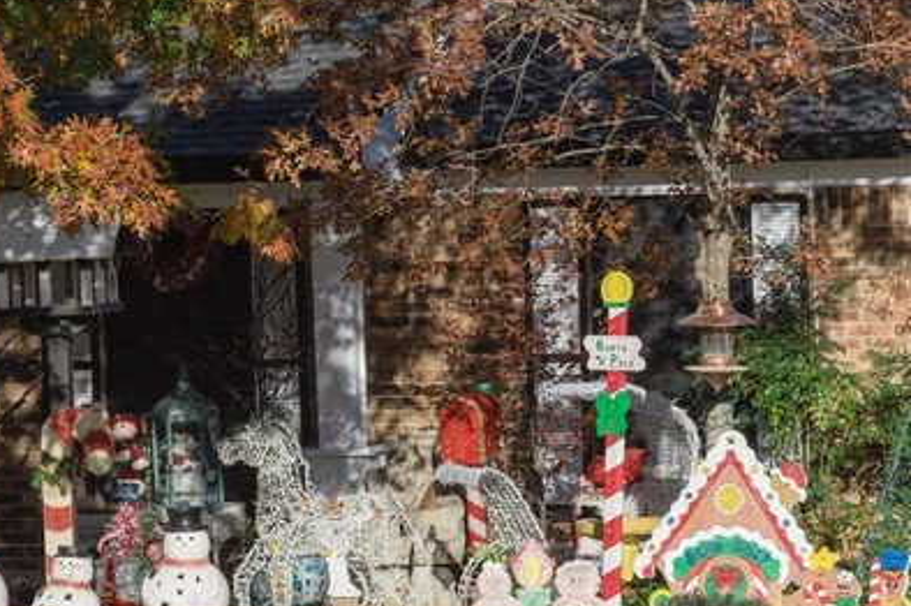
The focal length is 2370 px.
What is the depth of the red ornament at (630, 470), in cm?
1352.3
